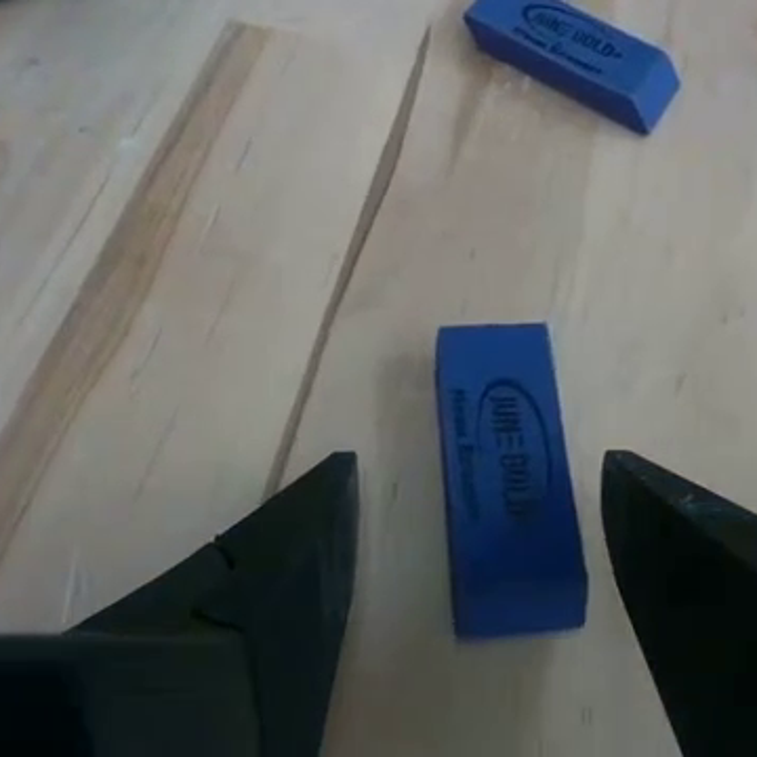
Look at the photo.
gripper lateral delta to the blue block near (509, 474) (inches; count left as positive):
-0.1
